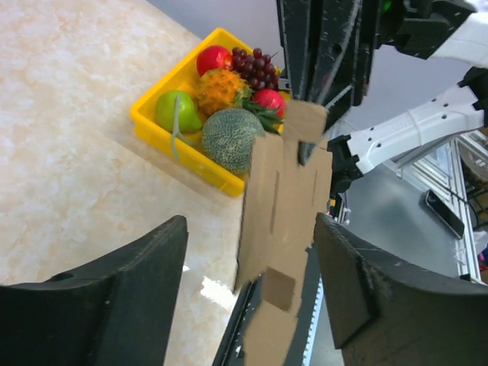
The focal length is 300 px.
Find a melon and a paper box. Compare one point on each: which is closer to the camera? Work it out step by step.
Melon: at (229, 131), depth: about 47.7 cm
Paper box: at (285, 194), depth: about 19.9 cm
Depths: 19.9 < 47.7
Closer: paper box
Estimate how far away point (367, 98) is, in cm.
78.4
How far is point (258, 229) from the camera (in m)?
0.169
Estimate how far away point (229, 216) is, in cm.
53.5
